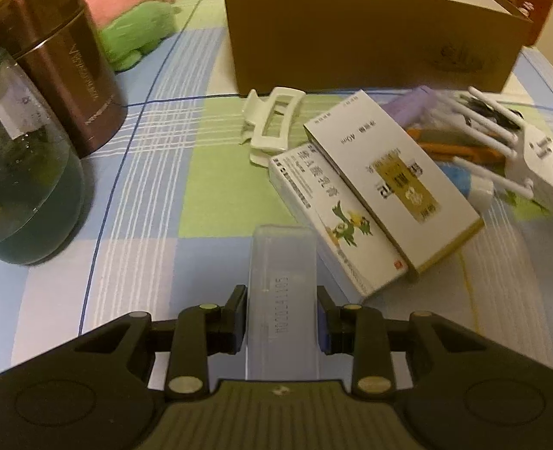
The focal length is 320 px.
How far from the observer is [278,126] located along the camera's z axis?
10.65 inches

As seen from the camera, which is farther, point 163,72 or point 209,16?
point 209,16

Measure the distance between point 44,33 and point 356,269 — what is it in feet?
1.015

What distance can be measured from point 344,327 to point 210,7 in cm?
56.3

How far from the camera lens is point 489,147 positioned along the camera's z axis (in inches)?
9.97

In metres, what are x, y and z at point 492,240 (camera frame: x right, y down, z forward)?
(0.176, 0.015, 0.221)

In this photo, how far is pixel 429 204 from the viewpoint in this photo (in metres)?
0.189

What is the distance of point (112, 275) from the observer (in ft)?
0.737

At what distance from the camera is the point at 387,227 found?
0.630ft

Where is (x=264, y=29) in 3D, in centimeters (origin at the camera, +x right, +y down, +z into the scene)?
(-1.2, -17.9, 25.6)

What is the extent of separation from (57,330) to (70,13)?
10.57 inches

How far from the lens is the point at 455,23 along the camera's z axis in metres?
0.241

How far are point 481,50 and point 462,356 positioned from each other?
355 millimetres

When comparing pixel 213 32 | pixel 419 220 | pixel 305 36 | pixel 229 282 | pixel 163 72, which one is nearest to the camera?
pixel 419 220

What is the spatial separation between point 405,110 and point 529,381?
27.8cm

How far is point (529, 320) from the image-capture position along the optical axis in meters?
0.182

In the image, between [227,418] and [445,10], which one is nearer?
[227,418]

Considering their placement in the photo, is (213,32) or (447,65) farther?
(213,32)

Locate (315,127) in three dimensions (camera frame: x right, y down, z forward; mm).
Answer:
(30, -74, 235)

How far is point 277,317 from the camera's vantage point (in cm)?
12.7

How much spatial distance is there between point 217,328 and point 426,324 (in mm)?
66

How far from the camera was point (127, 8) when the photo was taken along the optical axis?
0.299 m

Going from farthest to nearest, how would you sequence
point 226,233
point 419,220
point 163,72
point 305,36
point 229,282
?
point 163,72, point 305,36, point 226,233, point 229,282, point 419,220
